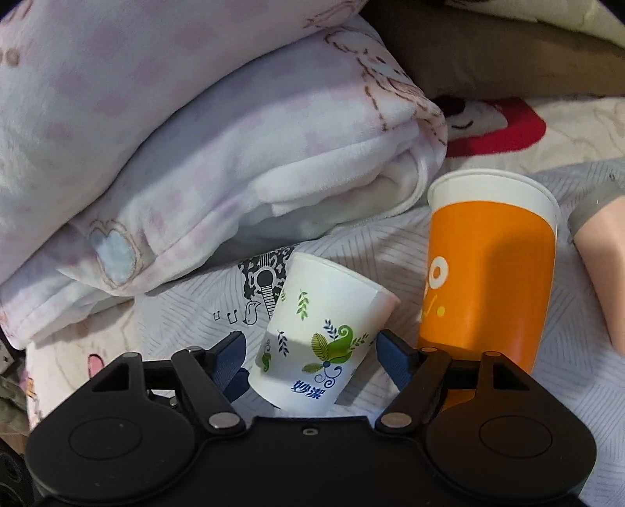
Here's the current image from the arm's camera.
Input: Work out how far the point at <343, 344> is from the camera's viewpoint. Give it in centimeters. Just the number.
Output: 12.4
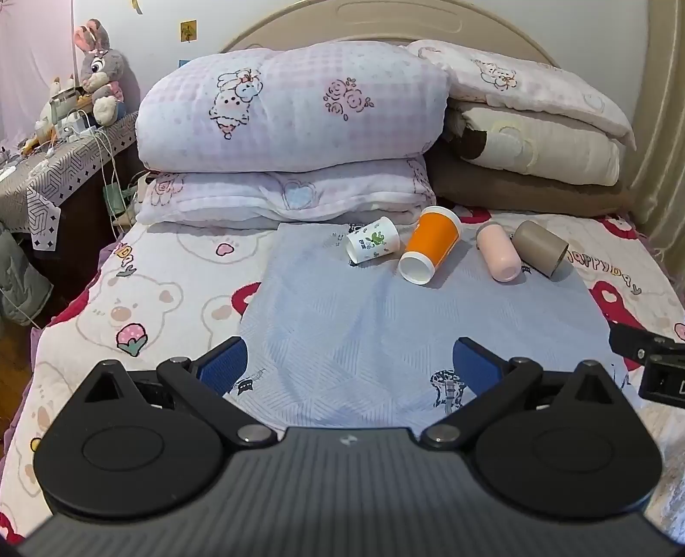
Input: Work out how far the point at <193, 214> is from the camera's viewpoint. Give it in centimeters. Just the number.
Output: 60.1
